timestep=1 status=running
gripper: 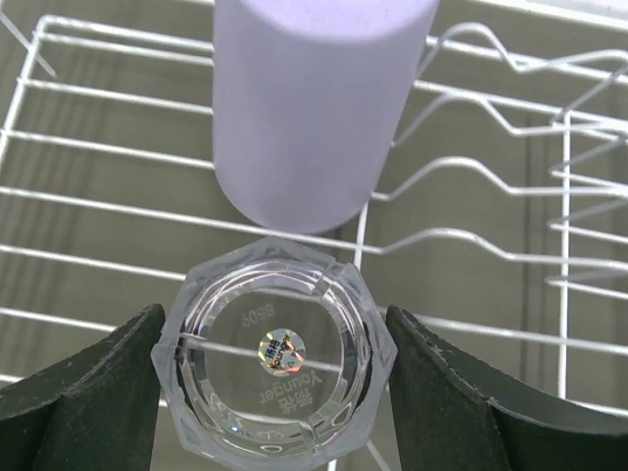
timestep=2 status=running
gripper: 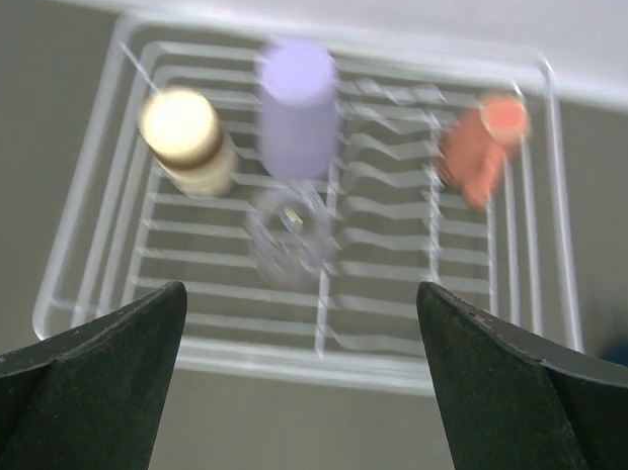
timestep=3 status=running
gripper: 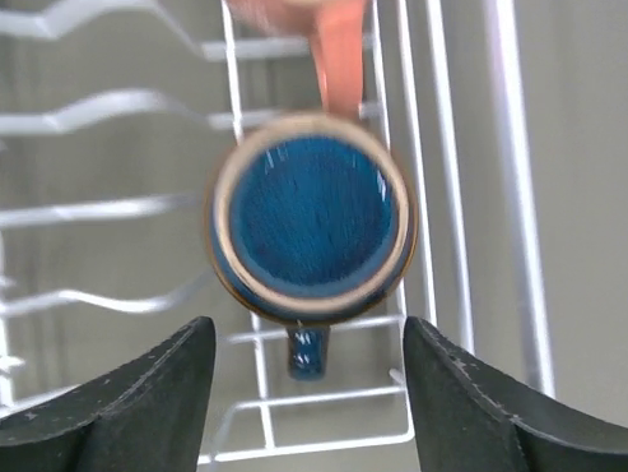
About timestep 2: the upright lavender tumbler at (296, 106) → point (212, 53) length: 24.8 centimetres
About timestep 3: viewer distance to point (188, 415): 11.7 centimetres
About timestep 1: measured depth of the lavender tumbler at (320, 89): 12.9 centimetres
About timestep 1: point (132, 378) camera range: 10.5 centimetres
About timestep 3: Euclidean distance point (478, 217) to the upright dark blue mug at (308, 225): 12.7 centimetres
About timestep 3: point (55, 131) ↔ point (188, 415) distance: 17.9 centimetres
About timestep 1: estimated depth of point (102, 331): 22.3 centimetres
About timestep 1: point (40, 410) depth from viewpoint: 6.6 centimetres
